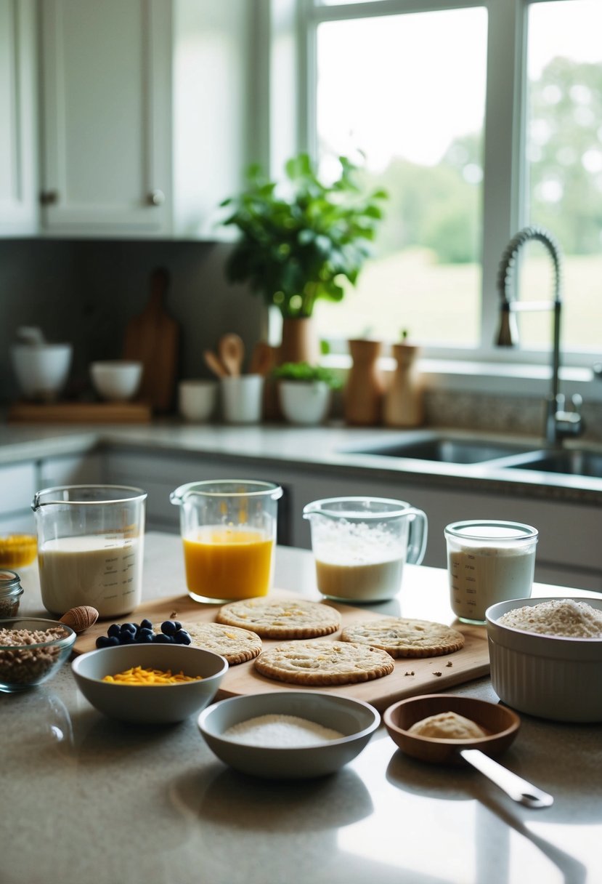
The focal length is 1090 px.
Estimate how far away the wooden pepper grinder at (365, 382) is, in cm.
341.0
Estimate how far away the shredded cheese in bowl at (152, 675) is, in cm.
115.0
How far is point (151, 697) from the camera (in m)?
1.104
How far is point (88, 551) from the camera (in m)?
1.445
